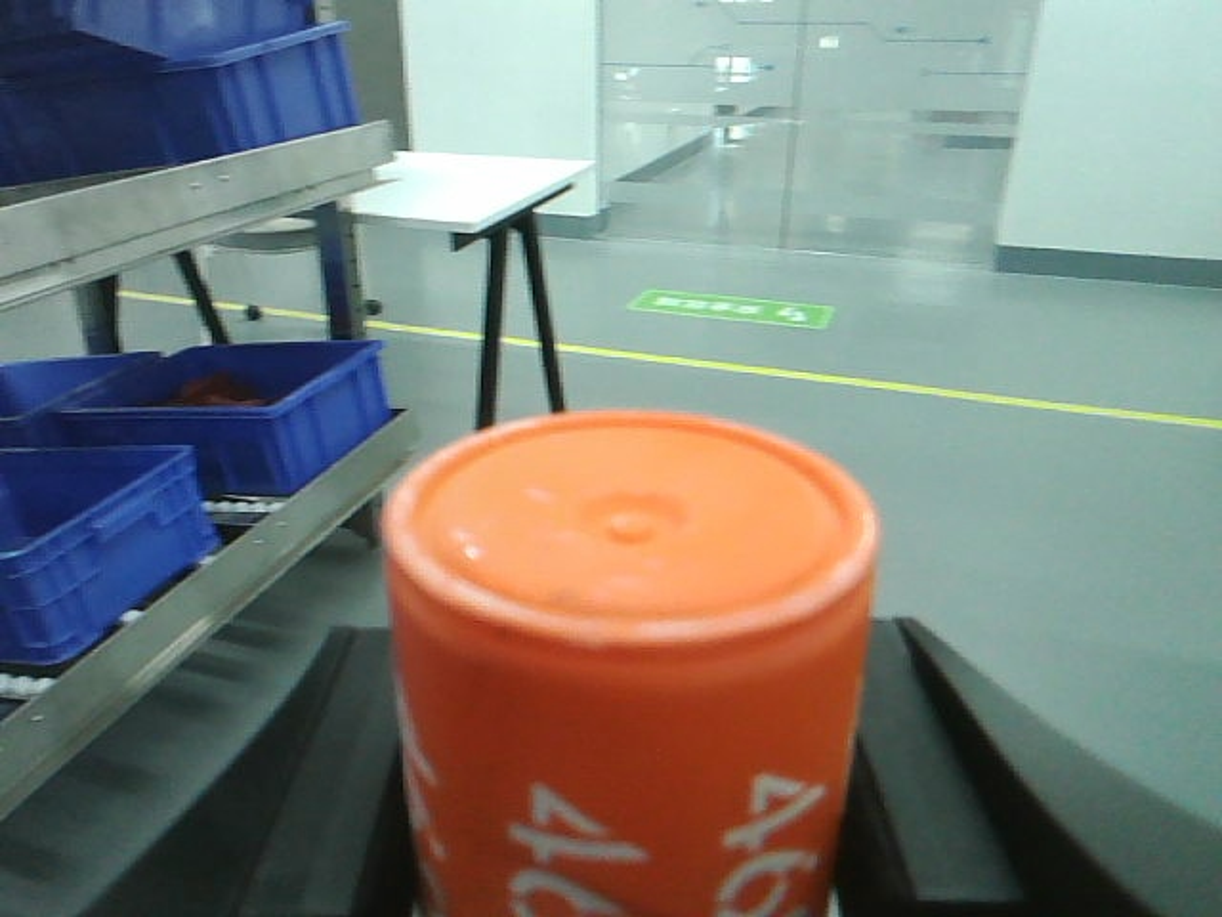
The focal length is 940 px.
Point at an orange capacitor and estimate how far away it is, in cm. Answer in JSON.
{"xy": [631, 669], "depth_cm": 7.1}
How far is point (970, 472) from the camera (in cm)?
243.9
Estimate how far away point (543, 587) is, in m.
0.08
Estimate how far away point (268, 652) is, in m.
1.84
